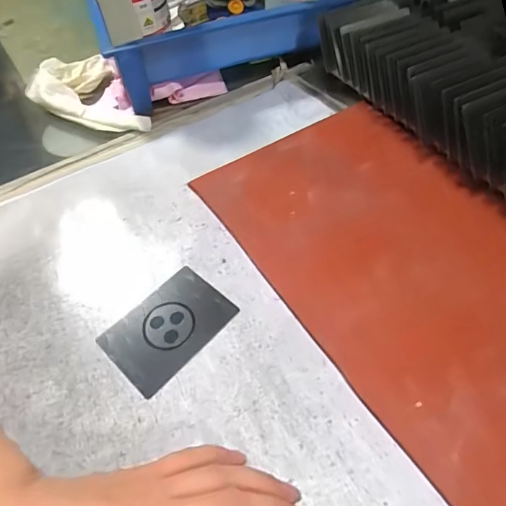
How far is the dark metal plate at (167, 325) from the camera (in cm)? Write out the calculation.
Edge pixels: (120, 371), (209, 284)
True size ≈ 9.1 cm
Apparent size = sqrt((209 - 120)^2 + (371 - 284)^2) = 124 px
Focal length ≈ 450 px
Depth = focal length * true size / apparent size = 450 * 9.1 / 124 = 33.0 cm
